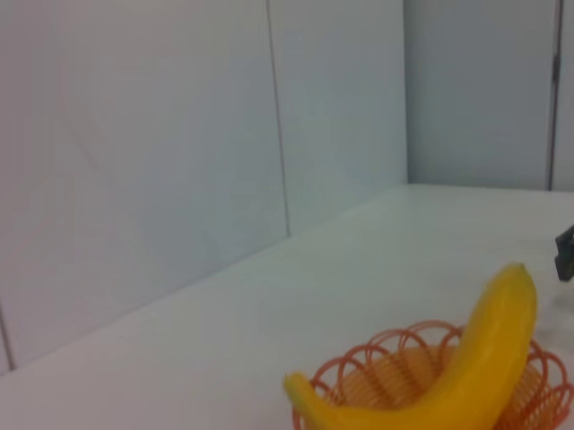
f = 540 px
Check which of point x=87, y=117 and point x=395, y=195 is farther from the camera. point x=395, y=195
how far away is point x=239, y=184 from the camera in this shot
Measure in cm. Just the number. 68.2
Depth of point x=374, y=242 from the viewer, in cm? Just the number. 72.3
If I drew a straight line from point x=18, y=57 to point x=87, y=117, how long would it be, in cm? Just the number. 7.7
What's the straight distance from point x=542, y=192 over to point x=374, y=242, in cm? Just the number. 34.7
So how far away from us is point x=18, y=57 in this picture, in cm? Just the number. 46.0
